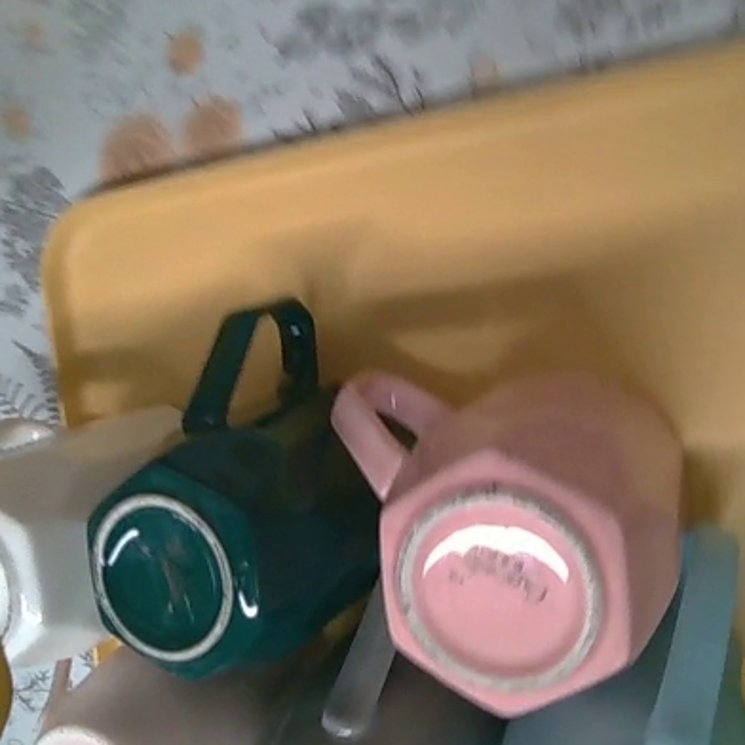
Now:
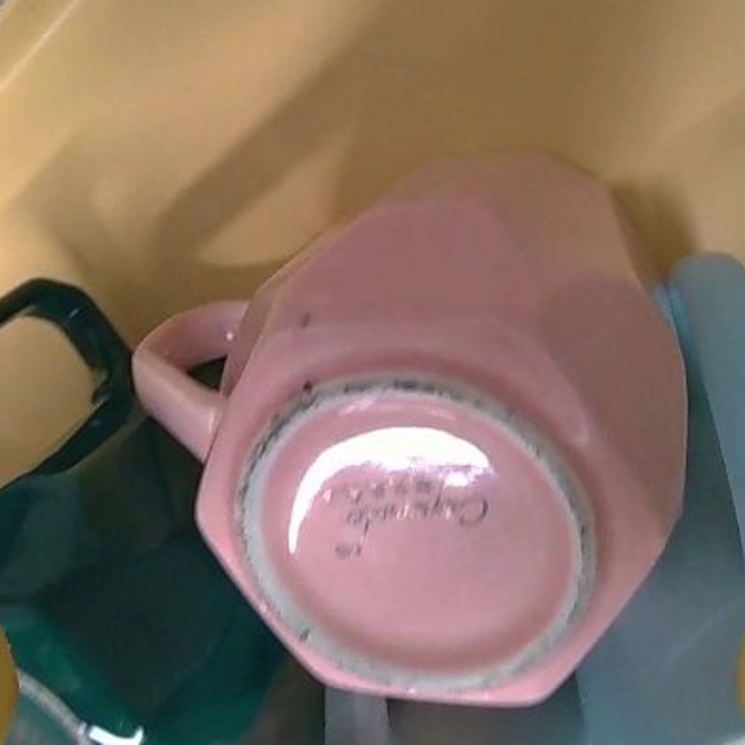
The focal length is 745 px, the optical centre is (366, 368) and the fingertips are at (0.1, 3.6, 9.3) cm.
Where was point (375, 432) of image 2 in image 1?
[513, 527]
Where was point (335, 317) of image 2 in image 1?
[523, 459]
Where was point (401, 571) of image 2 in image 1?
[478, 605]
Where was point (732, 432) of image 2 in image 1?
[683, 633]
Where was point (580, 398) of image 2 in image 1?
[624, 566]
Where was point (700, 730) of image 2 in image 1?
out of view
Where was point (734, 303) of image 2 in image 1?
[721, 567]
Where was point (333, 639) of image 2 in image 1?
[419, 620]
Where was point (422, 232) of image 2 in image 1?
[581, 438]
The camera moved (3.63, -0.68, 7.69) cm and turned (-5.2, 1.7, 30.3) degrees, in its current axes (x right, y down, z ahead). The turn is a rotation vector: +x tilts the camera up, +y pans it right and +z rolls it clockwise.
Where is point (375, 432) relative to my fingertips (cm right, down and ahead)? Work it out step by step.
Same point in image 1: (513, 527)
Lens distortion: small
With the camera's turn undone = (513, 527) rotated by (5.2, -1.7, -30.3) degrees = (532, 372)
Shift in x = 532 - 375 = 157 px
Pixels from centre = 532 - 366 = 166 px
Depth = (focal length * move right - pixels from centre * move ahead) / shift = (745 * 3.63 - 166 * 7.69) / 157 = (2704.35 - 1276.54) / 157 = 1427.81 / 157 = 9.1 cm
Right of the camera = (x - centre x) * depth / focal length = (375 - 366) * 9.1 / 745 = 0.1 cm
Down from the camera = (y - centre y) * depth / focal length = (432 - 368) * 9.1 / 745 = 0.8 cm
From the fingertips = (right, down, depth) - fingertips = (0.1, 0.8, 9.1) - (0.1, 3.6, 9.3) = (0.0, -2.8, -0.2) cm
Between the fingers? no
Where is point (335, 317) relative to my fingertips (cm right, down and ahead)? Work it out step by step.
Same point in image 1: (523, 459)
Lens distortion: small
With the camera's turn undone = (523, 459) rotated by (5.2, -1.7, -30.3) degrees = (508, 309)
Shift in x = 508 - 335 = 173 px
Pixels from centre = 508 - 366 = 142 px
Depth = (focal length * move right - pixels from centre * move ahead) / shift = (745 * 3.63 - 142 * 7.69) / 173 = (2704.35 - 1091.98) / 173 = 1612.37 / 173 = 9.3 cm
Right of the camera = (x - centre x) * depth / focal length = (335 - 366) * 9.3 / 745 = -0.4 cm
Down from the camera = (y - centre y) * depth / focal length = (317 - 368) * 9.3 / 745 = -0.6 cm
From the fingertips = (right, down, depth) - fingertips = (-0.4, -0.6, 9.3) - (0.1, 3.6, 9.3) = (-0.5, -4.2, 0.0) cm
Between the fingers? no
